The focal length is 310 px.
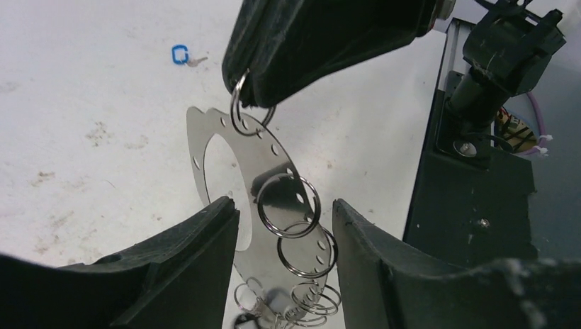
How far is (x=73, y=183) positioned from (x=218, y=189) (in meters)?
0.142

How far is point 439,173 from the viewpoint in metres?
0.368

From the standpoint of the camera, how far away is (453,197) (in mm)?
348

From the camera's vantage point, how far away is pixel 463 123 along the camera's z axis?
0.417m

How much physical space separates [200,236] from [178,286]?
1.9 cm

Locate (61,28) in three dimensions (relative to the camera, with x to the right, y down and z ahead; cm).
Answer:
(-34.6, -20.6, 46.4)

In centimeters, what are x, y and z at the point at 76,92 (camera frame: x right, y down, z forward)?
(-26.7, -9.0, 38.3)

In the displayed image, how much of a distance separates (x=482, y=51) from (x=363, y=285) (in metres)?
0.376

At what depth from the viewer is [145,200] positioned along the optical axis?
0.988ft

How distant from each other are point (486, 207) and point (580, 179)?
166mm

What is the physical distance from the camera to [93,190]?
0.301 m

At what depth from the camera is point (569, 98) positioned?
1.667 ft

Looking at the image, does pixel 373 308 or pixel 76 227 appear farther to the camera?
pixel 76 227

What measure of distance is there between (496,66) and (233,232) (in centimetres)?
35.8

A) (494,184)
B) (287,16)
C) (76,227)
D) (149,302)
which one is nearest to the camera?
(149,302)

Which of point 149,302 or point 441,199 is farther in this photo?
point 441,199

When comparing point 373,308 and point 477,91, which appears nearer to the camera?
point 373,308

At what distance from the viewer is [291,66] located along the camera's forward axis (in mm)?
89

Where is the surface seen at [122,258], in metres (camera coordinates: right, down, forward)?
(-0.040, 0.022, 0.073)

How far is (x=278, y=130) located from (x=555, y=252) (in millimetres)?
333

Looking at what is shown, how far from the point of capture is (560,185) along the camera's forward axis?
0.380 metres

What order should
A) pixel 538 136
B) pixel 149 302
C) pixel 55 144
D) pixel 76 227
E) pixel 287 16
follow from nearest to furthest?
pixel 149 302
pixel 287 16
pixel 76 227
pixel 55 144
pixel 538 136

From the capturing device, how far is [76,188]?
0.300 metres
